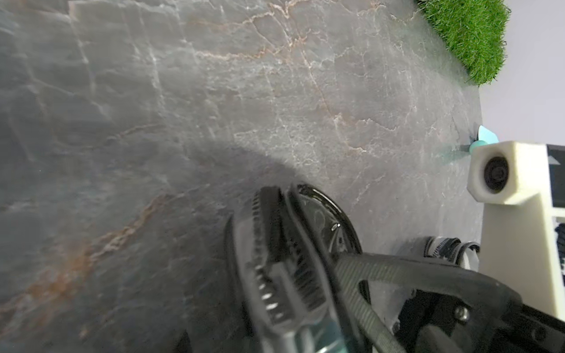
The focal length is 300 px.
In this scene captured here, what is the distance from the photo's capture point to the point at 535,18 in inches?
22.01

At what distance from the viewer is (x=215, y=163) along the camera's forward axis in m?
0.13

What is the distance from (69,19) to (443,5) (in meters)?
0.37

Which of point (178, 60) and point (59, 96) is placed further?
point (178, 60)

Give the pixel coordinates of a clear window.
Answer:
(266, 278)

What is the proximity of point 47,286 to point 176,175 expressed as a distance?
0.05 m

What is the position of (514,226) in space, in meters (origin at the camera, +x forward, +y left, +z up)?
(0.146, -0.119, -0.024)

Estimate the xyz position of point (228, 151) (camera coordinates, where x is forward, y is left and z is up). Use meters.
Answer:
(0.131, 0.023, 0.010)

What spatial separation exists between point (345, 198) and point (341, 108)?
0.06 metres

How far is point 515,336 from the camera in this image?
0.384ft

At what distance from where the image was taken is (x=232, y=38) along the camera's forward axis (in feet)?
0.46

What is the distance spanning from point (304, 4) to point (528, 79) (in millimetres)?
614

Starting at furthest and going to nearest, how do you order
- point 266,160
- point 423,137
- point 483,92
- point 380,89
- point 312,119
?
point 483,92 → point 423,137 → point 380,89 → point 312,119 → point 266,160

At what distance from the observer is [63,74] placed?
0.301ft

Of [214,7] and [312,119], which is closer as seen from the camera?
[214,7]

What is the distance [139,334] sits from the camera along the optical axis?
10.0 cm

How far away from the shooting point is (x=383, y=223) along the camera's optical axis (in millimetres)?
228

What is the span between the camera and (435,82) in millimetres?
361
